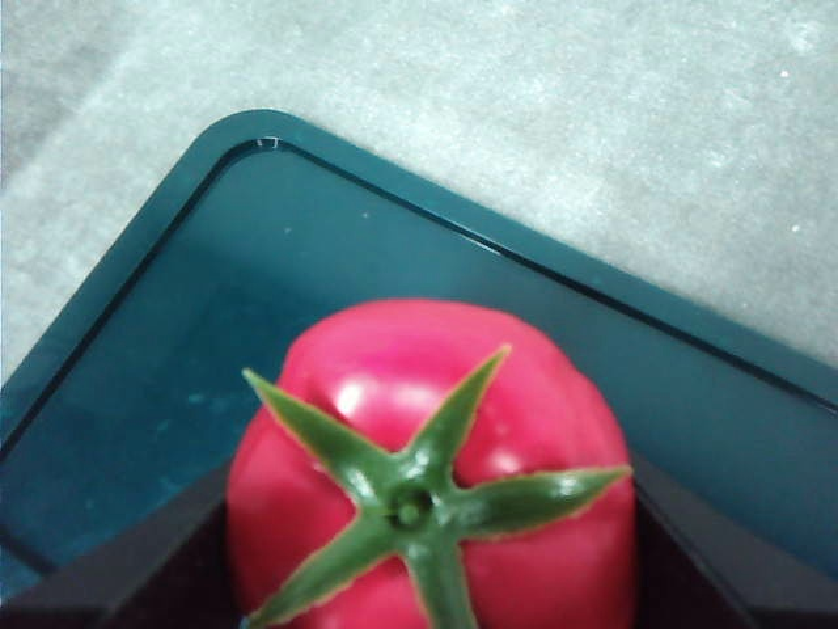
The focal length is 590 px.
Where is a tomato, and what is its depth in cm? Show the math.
Pixel: (380, 366)
Opposite edges: (233, 464), (625, 464)
Size in the image = 625 - 233 = 392 px
Actual size ~ 5.2 cm
Depth = focal length * actual size / size in the image = 590 * 5.2 / 392 = 7.8 cm
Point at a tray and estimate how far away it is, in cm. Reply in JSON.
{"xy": [278, 226], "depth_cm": 19.3}
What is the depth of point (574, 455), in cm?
7.3
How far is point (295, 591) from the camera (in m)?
0.066
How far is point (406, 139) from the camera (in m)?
0.205
